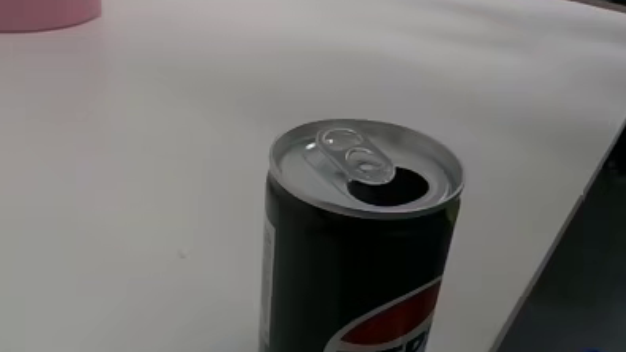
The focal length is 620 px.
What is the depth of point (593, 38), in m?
0.723
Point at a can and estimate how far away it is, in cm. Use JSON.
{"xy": [355, 246], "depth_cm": 15.0}
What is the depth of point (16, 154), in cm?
35.5
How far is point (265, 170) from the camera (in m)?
0.369
